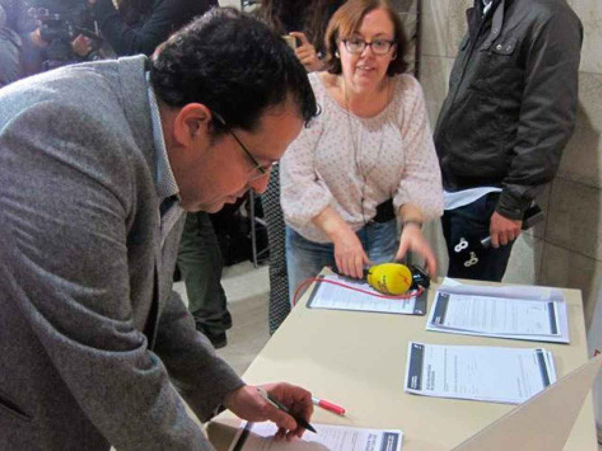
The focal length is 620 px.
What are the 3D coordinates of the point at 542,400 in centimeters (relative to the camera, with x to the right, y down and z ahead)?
(27, 20, 71)

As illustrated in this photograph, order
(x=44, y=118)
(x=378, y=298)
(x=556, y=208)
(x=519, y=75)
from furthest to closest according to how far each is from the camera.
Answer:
(x=556, y=208), (x=519, y=75), (x=378, y=298), (x=44, y=118)

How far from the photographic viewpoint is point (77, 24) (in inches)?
106

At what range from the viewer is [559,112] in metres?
1.90

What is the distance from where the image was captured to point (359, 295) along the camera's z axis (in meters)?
1.55

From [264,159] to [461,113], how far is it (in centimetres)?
143

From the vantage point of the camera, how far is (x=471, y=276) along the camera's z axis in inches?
86.2

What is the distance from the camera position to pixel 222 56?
73 centimetres

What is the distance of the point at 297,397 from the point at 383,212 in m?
0.85

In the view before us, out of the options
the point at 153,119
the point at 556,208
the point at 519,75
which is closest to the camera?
the point at 153,119

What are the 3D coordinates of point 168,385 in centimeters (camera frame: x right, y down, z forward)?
(-16, 19, 74)

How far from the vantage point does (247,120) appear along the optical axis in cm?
77

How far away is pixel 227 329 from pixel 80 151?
229cm

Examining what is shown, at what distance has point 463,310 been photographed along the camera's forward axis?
4.82 feet

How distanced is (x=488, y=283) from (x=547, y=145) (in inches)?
22.4

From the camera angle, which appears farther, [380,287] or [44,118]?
[380,287]

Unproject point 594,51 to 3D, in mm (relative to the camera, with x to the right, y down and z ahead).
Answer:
(974, -578, 2114)

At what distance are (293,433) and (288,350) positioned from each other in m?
0.28

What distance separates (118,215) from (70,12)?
2.40 m

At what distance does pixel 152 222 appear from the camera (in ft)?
2.47

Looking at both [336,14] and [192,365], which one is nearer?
[192,365]

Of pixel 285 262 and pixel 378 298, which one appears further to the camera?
pixel 285 262

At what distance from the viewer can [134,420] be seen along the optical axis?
694mm
